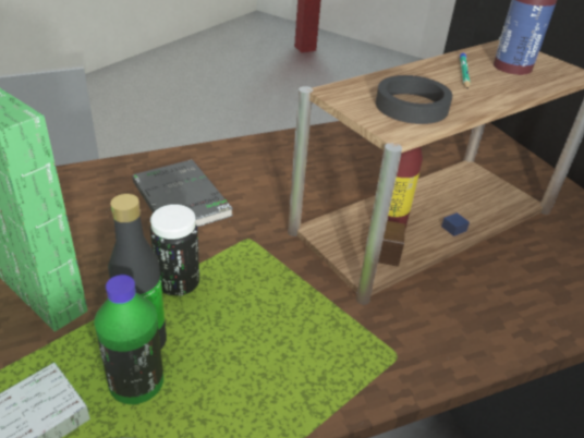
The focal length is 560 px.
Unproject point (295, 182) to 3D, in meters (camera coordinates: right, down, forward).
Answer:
(0.005, -0.057, 0.874)

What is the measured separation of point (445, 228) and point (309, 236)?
23.2 cm

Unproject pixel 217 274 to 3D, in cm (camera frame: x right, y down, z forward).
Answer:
(-11.5, 8.5, 85.8)

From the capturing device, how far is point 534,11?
0.81 metres

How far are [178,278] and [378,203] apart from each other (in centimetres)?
29.8

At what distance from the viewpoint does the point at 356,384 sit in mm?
721

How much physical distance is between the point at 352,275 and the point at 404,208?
5.68 inches

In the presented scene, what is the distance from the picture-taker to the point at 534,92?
0.82 m

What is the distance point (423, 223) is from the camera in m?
0.97

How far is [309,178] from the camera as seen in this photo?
1.08m

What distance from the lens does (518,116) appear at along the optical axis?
1.22 metres

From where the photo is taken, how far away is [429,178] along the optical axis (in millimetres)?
1085

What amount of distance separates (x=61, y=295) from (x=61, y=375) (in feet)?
0.36

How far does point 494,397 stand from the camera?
1502 mm

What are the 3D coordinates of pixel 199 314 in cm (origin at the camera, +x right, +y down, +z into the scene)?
(-13.1, 13.5, 79.2)

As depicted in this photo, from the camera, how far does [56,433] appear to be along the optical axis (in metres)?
0.62
